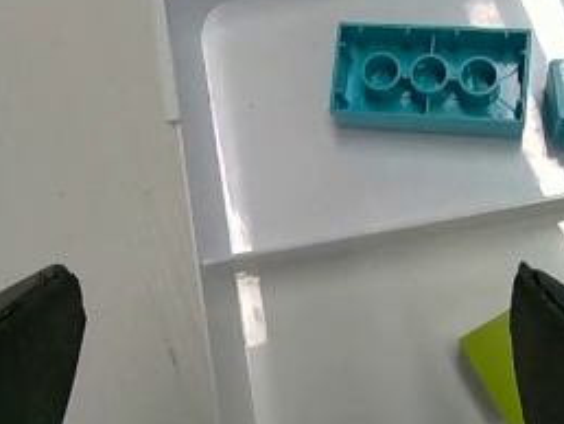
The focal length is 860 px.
Q: please estimate depth for the tray at (189, 130)
[A] 292mm
[B] 153mm
A: [A]
Q: What's the camera's distance to the point at (195, 167)?
[A] 291mm
[B] 187mm
[C] 452mm
A: [A]
Q: Range to the point at (112, 186)?
[A] 329mm
[B] 876mm
[C] 537mm
[D] 1429mm
A: [A]
Q: Between the tray at (189, 130) and the point at (370, 293), how far is it?
[A] 84mm
[B] 165mm
[C] 323mm
[D] 43mm
A: [A]
Q: Where along the depth axis is the point at (370, 293), counting from the camera?
[A] 296mm
[B] 156mm
A: [A]
Q: So is the point at (101, 387) further from the camera than 200mm, would you say?
[A] No
[B] Yes
A: [B]
Q: Could you estimate how far the point at (64, 234) is from the camera?
[A] 594mm
[B] 1064mm
[C] 1907mm
[D] 332mm
A: [D]
